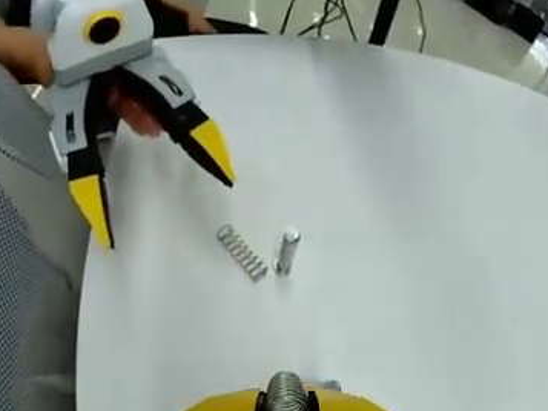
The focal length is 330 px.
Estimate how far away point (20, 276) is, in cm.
23.3
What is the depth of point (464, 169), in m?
0.350
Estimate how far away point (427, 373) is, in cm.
23.9
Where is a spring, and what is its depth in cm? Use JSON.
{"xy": [229, 240], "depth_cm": 27.8}
